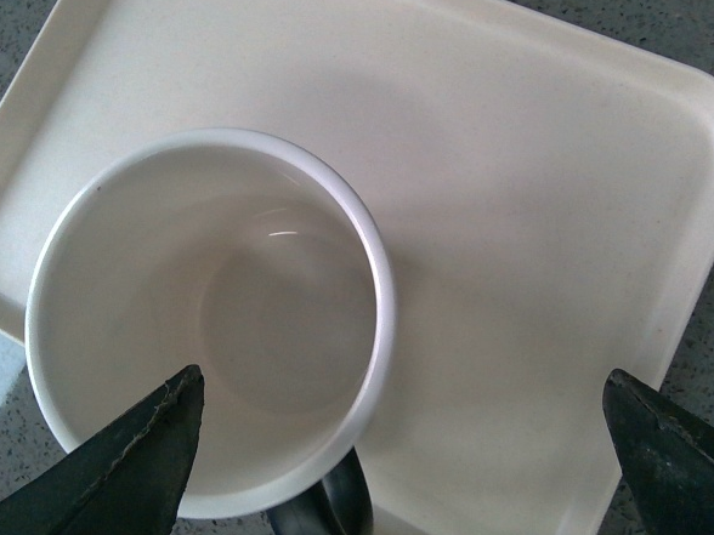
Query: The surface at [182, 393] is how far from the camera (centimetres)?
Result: 8.8
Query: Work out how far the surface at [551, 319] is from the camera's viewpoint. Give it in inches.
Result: 7.4
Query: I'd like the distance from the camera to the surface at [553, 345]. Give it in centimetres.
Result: 18.6
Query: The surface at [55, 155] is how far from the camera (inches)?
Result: 8.8
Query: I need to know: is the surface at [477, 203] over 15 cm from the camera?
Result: yes
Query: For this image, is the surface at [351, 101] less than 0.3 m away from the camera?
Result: yes
